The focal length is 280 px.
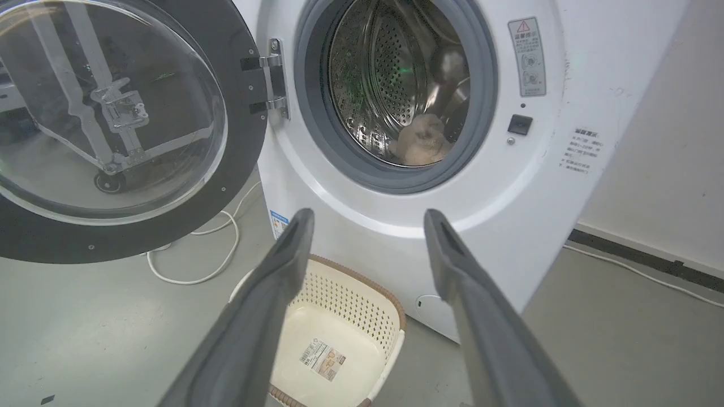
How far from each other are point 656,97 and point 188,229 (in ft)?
3.41

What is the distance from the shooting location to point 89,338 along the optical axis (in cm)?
59.1

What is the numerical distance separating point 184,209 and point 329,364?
408 mm

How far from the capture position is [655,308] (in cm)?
65.7

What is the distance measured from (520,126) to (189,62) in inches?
16.78

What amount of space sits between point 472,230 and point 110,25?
52.8 centimetres

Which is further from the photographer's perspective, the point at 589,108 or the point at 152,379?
the point at 152,379

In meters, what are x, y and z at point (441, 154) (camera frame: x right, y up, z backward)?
(0.166, 0.098, -0.565)

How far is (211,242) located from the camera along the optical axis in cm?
84.8

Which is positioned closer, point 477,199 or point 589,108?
point 589,108

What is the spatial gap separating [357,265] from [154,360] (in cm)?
47.0

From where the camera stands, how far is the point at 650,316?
640mm

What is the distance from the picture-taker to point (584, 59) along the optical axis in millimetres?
256

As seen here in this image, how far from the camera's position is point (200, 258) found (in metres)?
0.79

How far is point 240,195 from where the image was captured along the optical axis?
105.1cm

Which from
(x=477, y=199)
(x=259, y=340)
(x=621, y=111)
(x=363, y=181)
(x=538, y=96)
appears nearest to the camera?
(x=259, y=340)

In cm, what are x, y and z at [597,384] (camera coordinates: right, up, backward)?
(47.5, -36.8, -52.3)

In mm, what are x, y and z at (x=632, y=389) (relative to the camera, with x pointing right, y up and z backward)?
(545, -377, -511)

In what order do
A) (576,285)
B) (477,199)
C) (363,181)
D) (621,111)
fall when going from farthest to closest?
(576,285) > (363,181) > (477,199) > (621,111)

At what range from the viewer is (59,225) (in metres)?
0.36

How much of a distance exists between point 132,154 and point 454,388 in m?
0.67

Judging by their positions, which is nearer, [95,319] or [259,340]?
[259,340]

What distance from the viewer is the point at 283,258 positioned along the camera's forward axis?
3.38 inches
